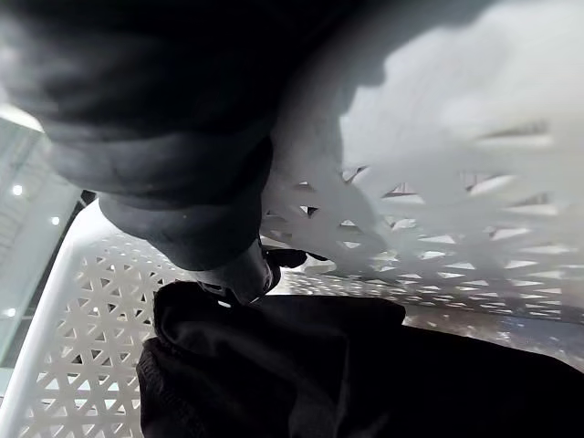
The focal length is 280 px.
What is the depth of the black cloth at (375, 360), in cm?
15.1
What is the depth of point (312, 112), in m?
0.05
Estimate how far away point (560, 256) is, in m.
0.08
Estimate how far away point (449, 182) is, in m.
0.06
